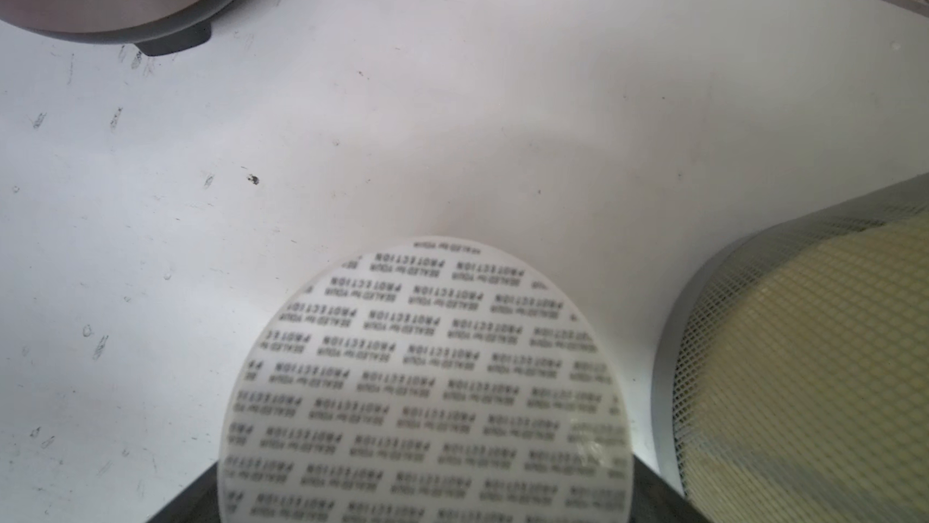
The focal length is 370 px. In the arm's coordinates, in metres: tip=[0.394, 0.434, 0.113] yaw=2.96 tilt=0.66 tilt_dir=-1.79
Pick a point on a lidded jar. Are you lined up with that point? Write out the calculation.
Lidded jar: at (426, 420)
Going straight down, the gripper lands at: (430, 471)
Gap right in the image: about -0.002 m
Gap up in the image: about 0.017 m
Image right, in the arm's axes = (cos(yaw), sin(yaw)) = (cos(2.96), sin(2.96)) = (-0.984, 0.181)
Image up, in the arm's axes = (-sin(yaw), cos(yaw)) = (-0.181, -0.984)
Move = gap right * image right + gap up * image up = -0.002 * (-0.984, 0.181) + 0.017 * (-0.181, -0.984) = (-0.001, -0.017) m
Goal = tip + move = (0.394, 0.434) + (-0.001, -0.017) = (0.393, 0.417) m
Length of the move = sqrt((-0.001)^2 + (-0.017)^2) = 0.017 m
Lined up (within 0.02 m)? 0.017 < 0.02, so yes
